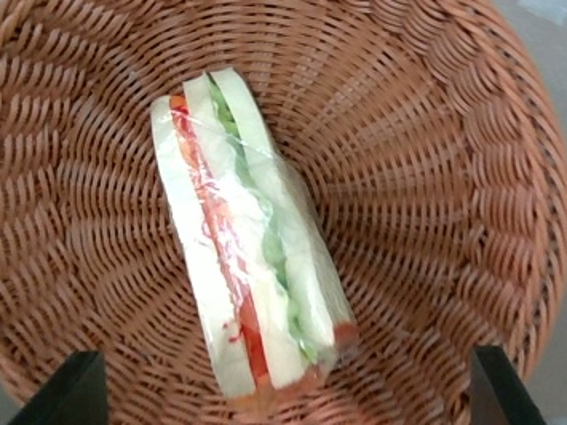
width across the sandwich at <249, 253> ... 5 cm.
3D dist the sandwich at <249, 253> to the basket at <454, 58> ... 13 cm.
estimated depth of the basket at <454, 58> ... 29 cm.
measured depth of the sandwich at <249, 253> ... 24 cm.
